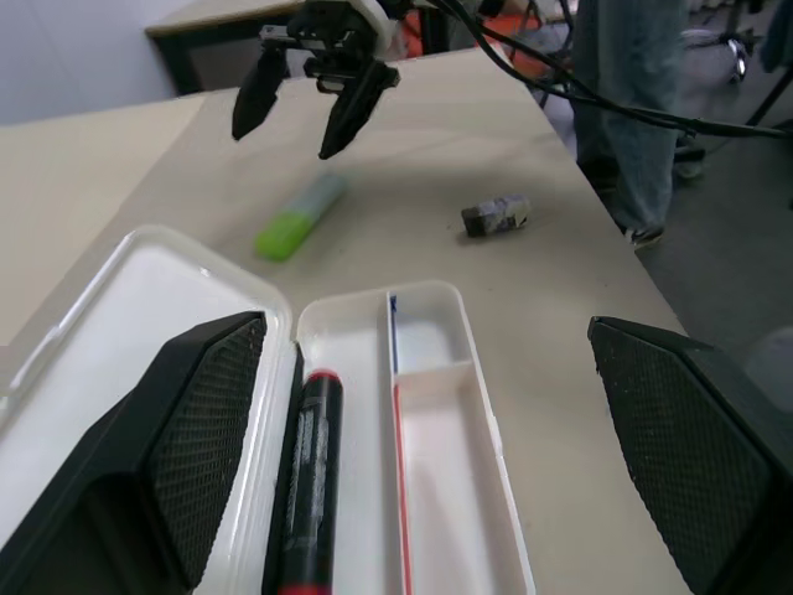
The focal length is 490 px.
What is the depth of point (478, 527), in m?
0.164
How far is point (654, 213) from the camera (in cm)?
125.1
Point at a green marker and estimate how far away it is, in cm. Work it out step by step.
Location: (290, 226)
Edges: (288, 205), (312, 226)
Span in pixels = sqrt((312 - 288)**2 + (226 - 205)**2) = 32 px
True span ~ 2.2 cm
Distance from the camera = focal length * true span / span in pixels = 490 * 2.2 / 32 = 33.7 cm
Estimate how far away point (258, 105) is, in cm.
31.0
